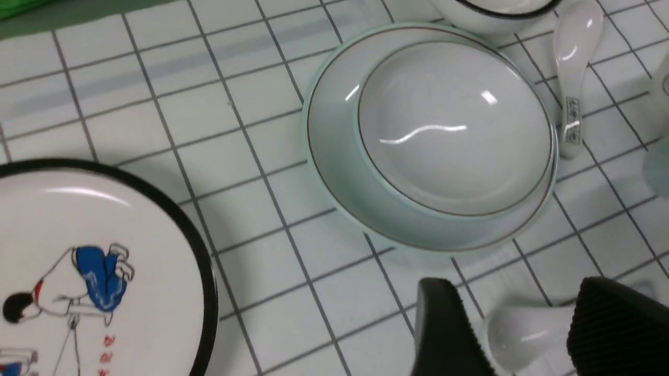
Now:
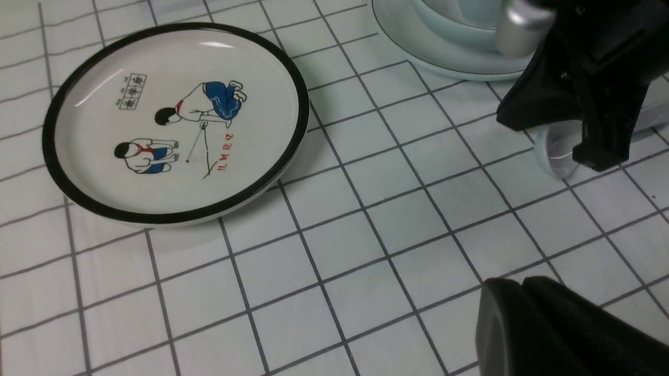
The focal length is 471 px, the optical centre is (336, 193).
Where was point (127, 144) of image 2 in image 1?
out of view
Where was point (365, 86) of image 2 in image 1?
[295, 245]
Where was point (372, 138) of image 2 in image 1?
[300, 327]
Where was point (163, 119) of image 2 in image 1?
[15, 313]
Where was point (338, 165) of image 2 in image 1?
[257, 374]
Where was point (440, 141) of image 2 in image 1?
[384, 333]
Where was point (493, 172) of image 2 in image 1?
out of view
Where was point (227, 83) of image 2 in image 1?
[106, 249]
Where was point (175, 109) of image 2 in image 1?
[33, 296]
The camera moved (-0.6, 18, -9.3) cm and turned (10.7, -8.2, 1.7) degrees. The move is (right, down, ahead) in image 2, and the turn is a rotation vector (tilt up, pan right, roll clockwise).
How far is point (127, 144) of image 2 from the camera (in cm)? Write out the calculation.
In image 1: out of view, so can't triangulate
Estimated depth ~ 35.1 cm
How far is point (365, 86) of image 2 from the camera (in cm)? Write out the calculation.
In image 1: (295, 245)
Lens distortion: small
Corrected for the turn = (295, 245) rotated by (-10.7, 8.2, -1.7) degrees = (365, 337)
Disparity in y = 337 - 86 = 251 px
Pixels from centre = 337 - 193 = 144 px
Depth = (focal length * move down - pixels from centre * move ahead) / disparity = (471 * 18 - 144 * (-9.3)) / 251 = (8478 - (-1339.2)) / 251 = 9817.2 / 251 = 39.1 cm
